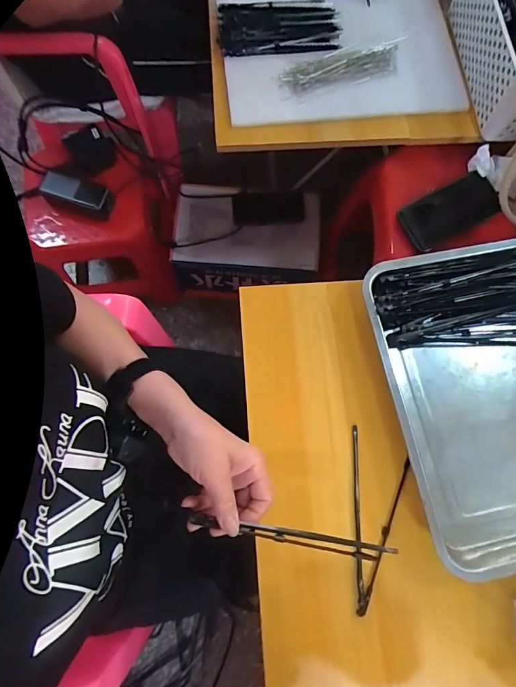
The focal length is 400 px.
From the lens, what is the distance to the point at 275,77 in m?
0.613

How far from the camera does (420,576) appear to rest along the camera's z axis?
41.1cm

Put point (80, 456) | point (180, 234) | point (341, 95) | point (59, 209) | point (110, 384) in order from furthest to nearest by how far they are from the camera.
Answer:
point (180, 234)
point (59, 209)
point (341, 95)
point (110, 384)
point (80, 456)

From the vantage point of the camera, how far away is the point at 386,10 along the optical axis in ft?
2.123

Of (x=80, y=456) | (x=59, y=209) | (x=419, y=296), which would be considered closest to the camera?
(x=80, y=456)

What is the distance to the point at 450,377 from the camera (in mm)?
477

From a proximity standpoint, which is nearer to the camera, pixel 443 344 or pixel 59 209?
pixel 443 344

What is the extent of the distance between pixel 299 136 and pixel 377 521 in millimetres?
528

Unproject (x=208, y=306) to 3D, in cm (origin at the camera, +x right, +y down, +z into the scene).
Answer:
(-13.0, -9.8, 104.8)

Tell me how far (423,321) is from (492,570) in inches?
10.33

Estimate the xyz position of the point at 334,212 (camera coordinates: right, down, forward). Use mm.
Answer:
(160, -275, 831)

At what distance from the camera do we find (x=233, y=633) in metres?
0.848

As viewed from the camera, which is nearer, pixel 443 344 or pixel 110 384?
pixel 110 384

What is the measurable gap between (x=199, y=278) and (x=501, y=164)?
24.19 inches

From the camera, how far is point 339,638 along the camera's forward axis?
1.303 feet

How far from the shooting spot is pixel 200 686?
32.91 inches

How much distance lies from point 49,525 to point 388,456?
1.106ft

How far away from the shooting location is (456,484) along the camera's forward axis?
1.471 ft

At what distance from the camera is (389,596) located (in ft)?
1.333

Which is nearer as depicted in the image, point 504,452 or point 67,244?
point 504,452

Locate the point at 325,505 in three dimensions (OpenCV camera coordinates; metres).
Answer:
(0.073, 0.175, 0.426)

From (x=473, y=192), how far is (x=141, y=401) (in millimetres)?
576

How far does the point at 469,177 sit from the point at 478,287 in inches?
9.51
